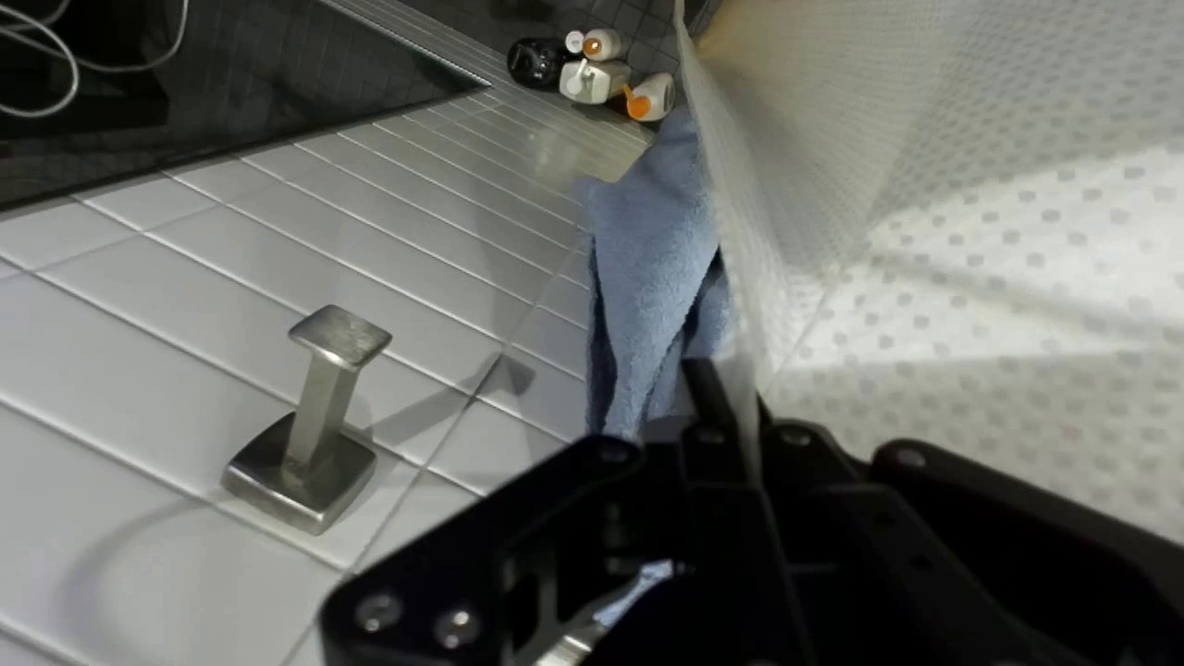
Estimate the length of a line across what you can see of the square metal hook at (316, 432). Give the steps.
Real size ~ 9.7 cm
Opposite edges: (278, 517), (368, 322)
Apparent size = sqrt((368 - 278)**2 + (517 - 322)**2) = 215 px
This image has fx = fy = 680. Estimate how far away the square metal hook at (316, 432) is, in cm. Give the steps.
Depth = focal length * real size / apparent size = 680 * 9.7 / 215 = 30.7 cm
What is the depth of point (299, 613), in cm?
26.9
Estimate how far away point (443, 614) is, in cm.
8.3
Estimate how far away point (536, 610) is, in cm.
10.0
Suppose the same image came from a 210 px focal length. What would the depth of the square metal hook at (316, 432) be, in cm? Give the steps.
Depth = focal length * real size / apparent size = 210 * 9.7 / 215 = 9.5 cm
